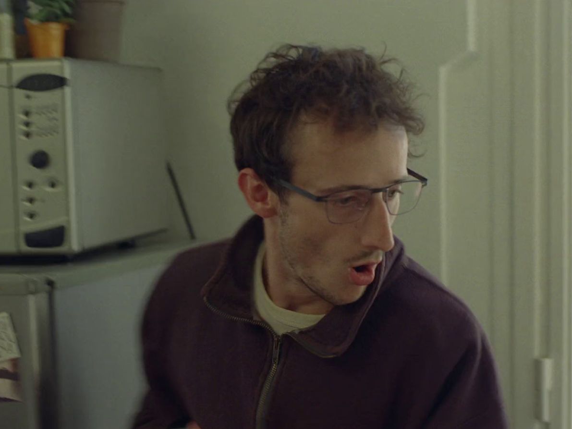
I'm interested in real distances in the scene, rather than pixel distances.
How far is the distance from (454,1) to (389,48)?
0.51ft

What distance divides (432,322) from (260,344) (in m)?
0.25

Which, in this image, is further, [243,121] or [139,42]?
[139,42]

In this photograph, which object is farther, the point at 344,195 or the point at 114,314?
the point at 114,314

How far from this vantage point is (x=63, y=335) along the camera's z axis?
129cm

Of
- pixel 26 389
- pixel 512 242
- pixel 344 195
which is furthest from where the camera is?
pixel 512 242

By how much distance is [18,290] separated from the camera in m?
1.24

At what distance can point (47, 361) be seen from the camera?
1.27 metres

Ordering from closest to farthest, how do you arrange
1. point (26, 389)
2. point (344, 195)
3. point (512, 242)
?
point (344, 195), point (26, 389), point (512, 242)

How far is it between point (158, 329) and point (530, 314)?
724 millimetres

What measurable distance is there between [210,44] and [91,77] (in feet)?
1.29

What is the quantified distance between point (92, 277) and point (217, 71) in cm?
61

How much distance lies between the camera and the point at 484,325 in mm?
1613

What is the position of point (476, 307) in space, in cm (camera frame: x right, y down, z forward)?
(38, 18, 162)

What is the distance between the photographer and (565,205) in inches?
61.2

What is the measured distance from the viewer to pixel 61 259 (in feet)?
4.76

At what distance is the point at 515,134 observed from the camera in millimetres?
1564

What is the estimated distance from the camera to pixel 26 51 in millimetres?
1598

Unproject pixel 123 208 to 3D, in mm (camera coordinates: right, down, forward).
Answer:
(-310, -12, 1570)

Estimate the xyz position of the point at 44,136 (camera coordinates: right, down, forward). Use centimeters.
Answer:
(-41, -13, 139)

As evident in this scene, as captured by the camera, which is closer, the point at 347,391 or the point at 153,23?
the point at 347,391

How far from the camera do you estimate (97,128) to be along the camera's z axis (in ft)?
4.85

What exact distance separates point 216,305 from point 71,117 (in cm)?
44
